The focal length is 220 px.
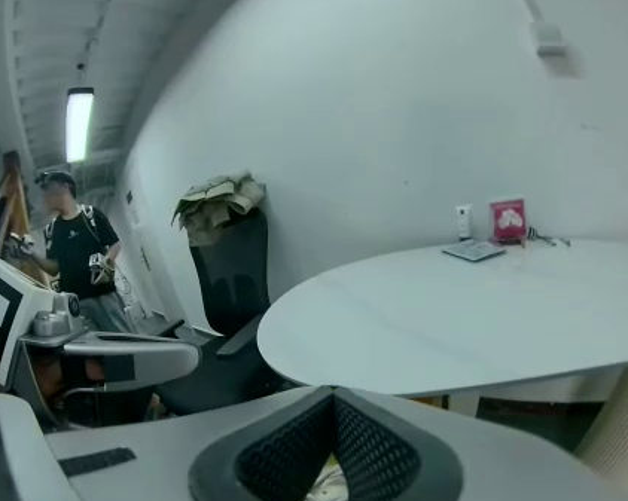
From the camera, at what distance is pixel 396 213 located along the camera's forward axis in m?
0.711

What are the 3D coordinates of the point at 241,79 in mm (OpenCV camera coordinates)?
(-348, -813, 940)

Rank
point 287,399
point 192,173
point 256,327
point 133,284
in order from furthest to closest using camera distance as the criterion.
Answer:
point 133,284
point 192,173
point 256,327
point 287,399

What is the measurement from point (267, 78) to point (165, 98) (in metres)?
1.108

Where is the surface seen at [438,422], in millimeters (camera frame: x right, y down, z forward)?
(46, 64, 62)

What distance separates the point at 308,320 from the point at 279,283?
76.8 centimetres

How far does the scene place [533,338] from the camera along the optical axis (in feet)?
0.602

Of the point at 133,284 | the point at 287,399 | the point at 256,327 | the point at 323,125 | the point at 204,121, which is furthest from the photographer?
the point at 133,284

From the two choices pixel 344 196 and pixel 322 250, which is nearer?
pixel 344 196

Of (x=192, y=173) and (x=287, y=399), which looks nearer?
(x=287, y=399)

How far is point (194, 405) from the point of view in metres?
0.633

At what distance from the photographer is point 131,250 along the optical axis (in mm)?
3178

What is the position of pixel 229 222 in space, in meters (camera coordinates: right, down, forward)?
(-0.361, -0.125, 0.955)

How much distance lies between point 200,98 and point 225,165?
0.482m

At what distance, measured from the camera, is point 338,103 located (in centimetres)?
72.4

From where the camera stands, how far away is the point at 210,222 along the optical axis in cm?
93.9

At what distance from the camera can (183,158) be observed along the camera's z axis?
1402 mm

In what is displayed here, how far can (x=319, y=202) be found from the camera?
2.887ft

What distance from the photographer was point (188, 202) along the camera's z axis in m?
0.911

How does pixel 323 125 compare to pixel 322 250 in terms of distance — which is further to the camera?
pixel 322 250

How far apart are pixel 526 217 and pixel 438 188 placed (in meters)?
0.268

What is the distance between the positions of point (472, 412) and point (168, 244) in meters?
2.397

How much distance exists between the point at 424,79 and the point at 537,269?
59.8 centimetres
